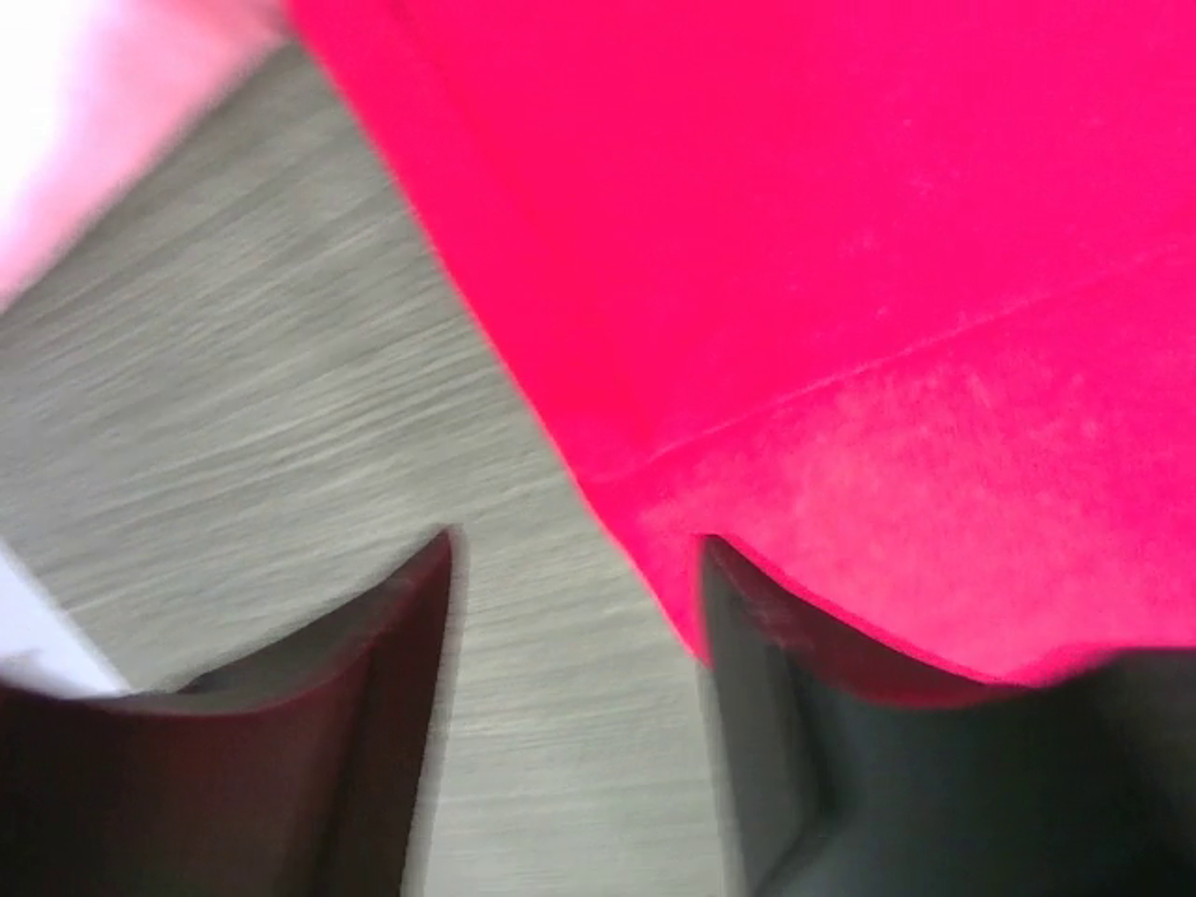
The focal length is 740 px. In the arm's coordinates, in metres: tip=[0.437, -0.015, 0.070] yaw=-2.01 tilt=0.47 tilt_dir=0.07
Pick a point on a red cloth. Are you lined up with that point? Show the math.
Red cloth: pixel (828, 279)
Going straight down, the gripper lands at: (635, 430)
Gap right in the image ~ 0.044 m
Gap up in the image ~ 0.044 m
Image right, in the arm's axes = (cos(yaw), sin(yaw)) = (cos(-2.01), sin(-2.01)) = (-0.425, -0.905)
Image up, in the arm's axes = (-sin(yaw), cos(yaw)) = (0.905, -0.425)
Move = gap right * image right + gap up * image up = 0.044 * (-0.425, -0.905) + 0.044 * (0.905, -0.425) = (0.021, -0.059) m
New position = tip + move = (0.437, -0.015) + (0.021, -0.059) = (0.458, -0.074) m
Distance to move = sqrt(0.021**2 + (-0.059)**2) = 0.063 m
Lined up (within 0.02 m)? 0.063 >= 0.02, so no
